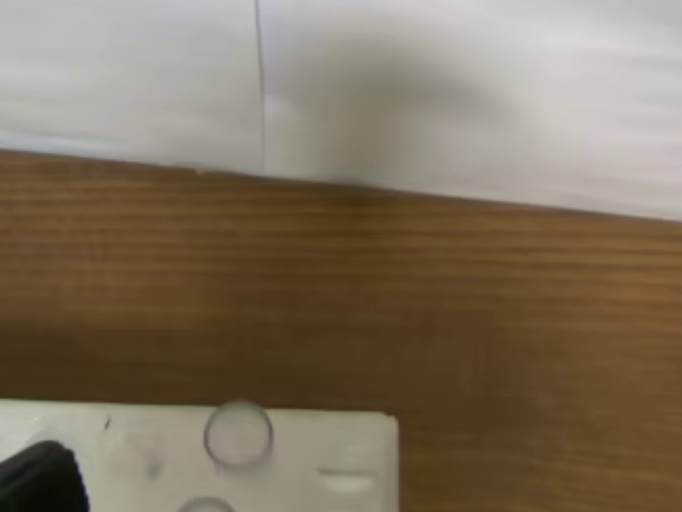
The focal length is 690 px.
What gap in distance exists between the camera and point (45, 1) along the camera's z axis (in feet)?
0.918

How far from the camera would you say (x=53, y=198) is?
0.348 metres

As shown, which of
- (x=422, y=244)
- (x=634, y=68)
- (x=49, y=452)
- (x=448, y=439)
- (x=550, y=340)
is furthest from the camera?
(x=422, y=244)

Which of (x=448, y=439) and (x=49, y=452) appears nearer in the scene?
(x=49, y=452)

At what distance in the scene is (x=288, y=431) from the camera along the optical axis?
8.32 inches

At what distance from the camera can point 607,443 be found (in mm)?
304

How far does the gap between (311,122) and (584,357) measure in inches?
6.78

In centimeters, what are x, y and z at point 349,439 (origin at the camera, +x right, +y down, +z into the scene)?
(0.3, 5.7, 21.0)

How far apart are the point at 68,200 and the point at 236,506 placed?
206mm

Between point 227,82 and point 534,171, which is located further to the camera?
point 534,171

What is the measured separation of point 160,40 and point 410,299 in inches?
6.27

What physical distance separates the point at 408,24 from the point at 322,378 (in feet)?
0.511

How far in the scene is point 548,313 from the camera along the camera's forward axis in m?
0.334

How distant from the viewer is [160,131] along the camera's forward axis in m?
0.340

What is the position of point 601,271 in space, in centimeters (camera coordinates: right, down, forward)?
(13.5, 0.8, 34.7)

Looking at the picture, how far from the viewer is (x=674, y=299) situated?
34.3cm

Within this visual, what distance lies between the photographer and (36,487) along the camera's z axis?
8.9 centimetres

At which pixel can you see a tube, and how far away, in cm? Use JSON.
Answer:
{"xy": [238, 433], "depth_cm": 21.0}
